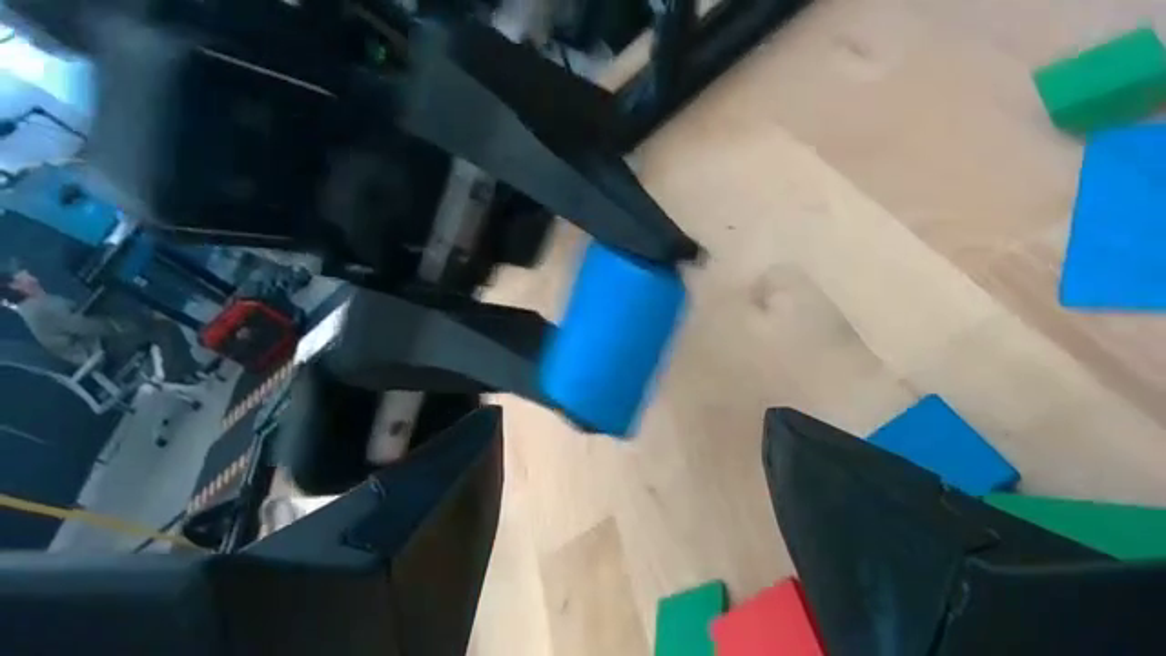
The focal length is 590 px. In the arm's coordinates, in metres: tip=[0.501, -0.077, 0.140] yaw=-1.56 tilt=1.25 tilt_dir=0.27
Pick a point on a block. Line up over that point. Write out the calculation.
Block: at (611, 338)
Going straight down, the gripper lands at: (642, 437)
Offset right in the image ≈ 0.005 m, ignoring height (the point only appears left of the landing spot because of the viewpoint)
Offset up in the image ≈ 0.009 m
Image right, in the arm's axes = (cos(yaw), sin(yaw)) = (cos(-1.56), sin(-1.56)) = (0.011, -1.000)
Image up, in the arm's axes = (-sin(yaw), cos(yaw)) = (1.000, 0.011)
Move = offset right * image right + offset up * image up = 0.005 * (0.011, -1.000) + 0.009 * (1.000, 0.011) = (0.009, -0.005) m
New position = tip + move = (0.501, -0.077) + (0.009, -0.005) = (0.510, -0.082) m
Distance to move = sqrt(0.009^2 + (-0.005)^2) = 0.010 m
Lined up already (within 0.02 m)? 0.010 < 0.02, so yes
